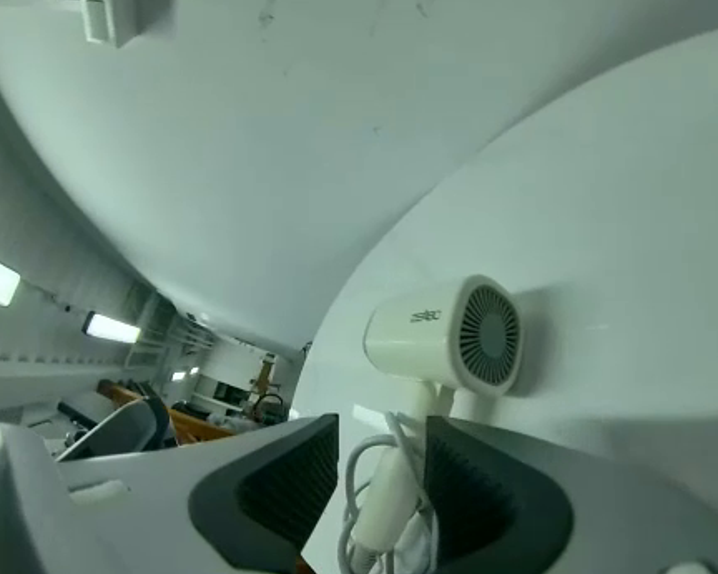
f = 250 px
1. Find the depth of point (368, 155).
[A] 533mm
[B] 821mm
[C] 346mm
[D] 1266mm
[C]
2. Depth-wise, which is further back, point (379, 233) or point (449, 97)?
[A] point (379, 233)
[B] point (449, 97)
[A]
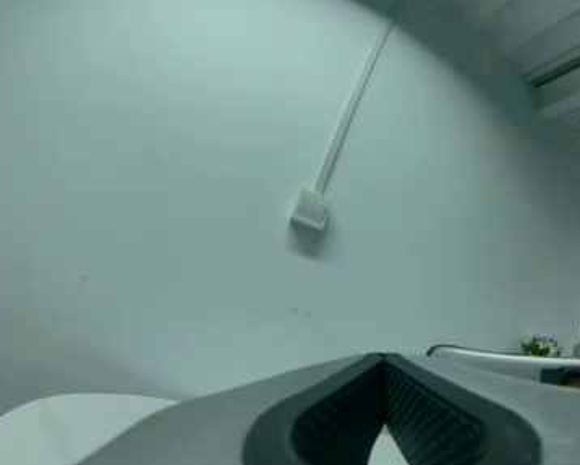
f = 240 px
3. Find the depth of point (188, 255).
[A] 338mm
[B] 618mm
[B]
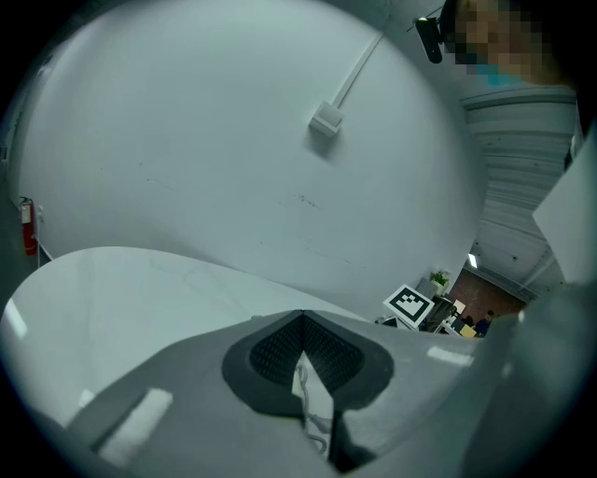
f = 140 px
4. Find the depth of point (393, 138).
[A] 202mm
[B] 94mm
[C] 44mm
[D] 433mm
[D]
